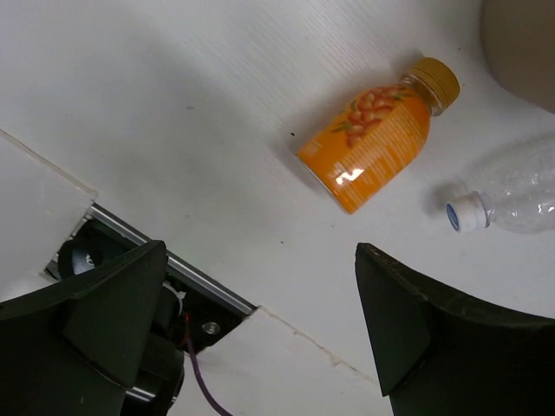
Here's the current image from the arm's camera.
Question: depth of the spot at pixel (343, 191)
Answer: 23.9 cm

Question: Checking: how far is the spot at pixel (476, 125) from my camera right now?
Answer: 28.2 cm

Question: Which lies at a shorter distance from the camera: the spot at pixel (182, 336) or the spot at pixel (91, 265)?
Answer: the spot at pixel (91, 265)

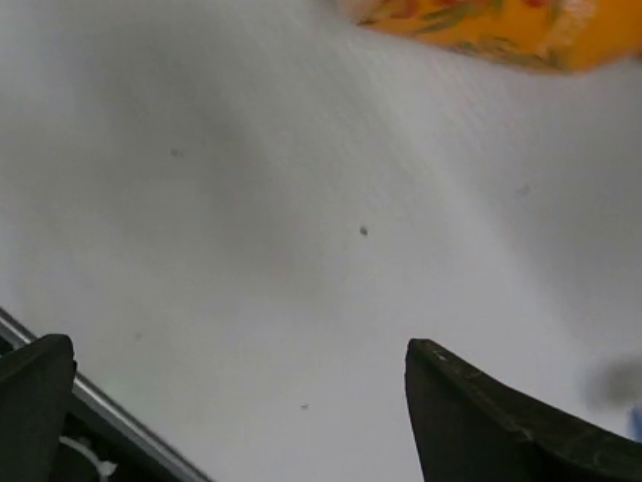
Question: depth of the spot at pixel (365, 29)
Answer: 22.5 cm

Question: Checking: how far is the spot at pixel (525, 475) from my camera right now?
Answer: 8.3 cm

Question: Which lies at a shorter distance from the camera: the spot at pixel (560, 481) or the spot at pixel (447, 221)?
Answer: the spot at pixel (560, 481)

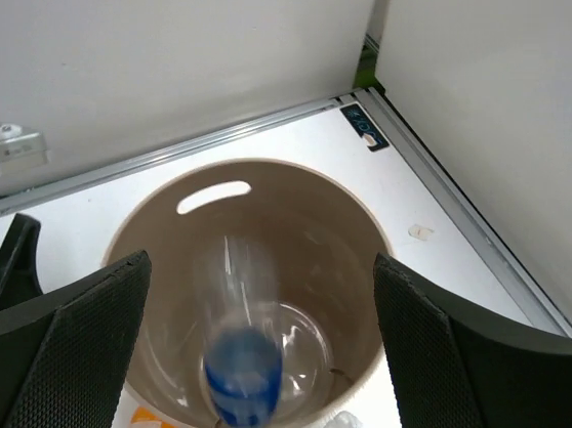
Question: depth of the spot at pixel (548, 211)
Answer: 47.3 cm

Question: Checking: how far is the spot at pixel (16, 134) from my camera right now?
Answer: 27.8 cm

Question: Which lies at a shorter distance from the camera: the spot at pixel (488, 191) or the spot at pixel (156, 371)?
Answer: the spot at pixel (156, 371)

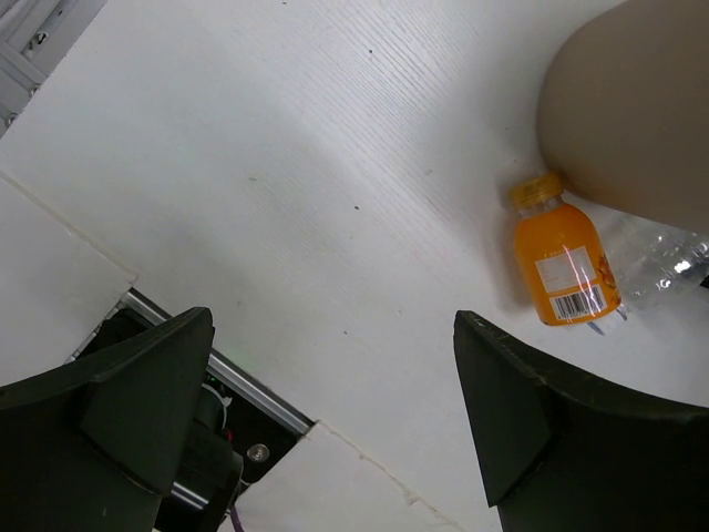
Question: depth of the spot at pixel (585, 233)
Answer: 33.0 cm

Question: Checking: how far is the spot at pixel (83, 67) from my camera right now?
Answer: 31.3 cm

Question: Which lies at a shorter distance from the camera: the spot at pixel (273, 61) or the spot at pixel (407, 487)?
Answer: the spot at pixel (273, 61)

